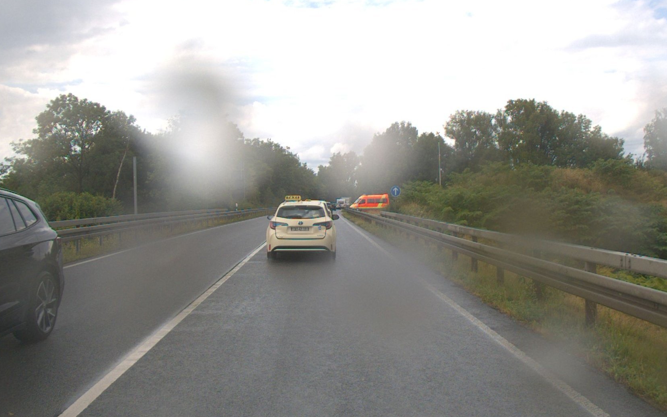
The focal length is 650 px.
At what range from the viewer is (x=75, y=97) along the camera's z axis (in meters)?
66.1

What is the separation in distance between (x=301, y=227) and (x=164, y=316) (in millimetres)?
7041

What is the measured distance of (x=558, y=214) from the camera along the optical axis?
30164 millimetres

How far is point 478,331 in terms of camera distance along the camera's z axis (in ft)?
24.8

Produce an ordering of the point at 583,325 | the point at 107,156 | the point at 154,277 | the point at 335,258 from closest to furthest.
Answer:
the point at 583,325
the point at 154,277
the point at 335,258
the point at 107,156

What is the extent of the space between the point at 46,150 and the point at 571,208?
51453 millimetres

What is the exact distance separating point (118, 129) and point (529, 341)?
64.1m

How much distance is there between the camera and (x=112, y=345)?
677 cm

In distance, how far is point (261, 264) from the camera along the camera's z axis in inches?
594

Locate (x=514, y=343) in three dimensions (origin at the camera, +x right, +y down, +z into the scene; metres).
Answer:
(1.94, 1.38, 6.96)

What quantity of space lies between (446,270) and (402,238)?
9.47m

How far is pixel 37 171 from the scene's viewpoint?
234 ft

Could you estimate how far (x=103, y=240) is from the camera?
20.5 m

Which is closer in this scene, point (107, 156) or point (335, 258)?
point (335, 258)

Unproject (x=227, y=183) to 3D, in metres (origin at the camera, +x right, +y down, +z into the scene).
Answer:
(-10.41, -2.31, 63.07)

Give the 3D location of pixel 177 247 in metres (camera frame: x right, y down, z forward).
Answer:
(-4.83, 1.16, 20.03)

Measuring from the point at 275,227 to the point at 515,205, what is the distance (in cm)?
1468

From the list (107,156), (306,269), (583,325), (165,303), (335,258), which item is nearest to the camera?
(583,325)

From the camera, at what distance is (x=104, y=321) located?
806cm

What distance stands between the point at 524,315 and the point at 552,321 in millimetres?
530

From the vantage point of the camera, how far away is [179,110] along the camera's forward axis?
60972mm

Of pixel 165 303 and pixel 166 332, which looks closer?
pixel 166 332

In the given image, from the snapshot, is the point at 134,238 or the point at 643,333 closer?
the point at 643,333
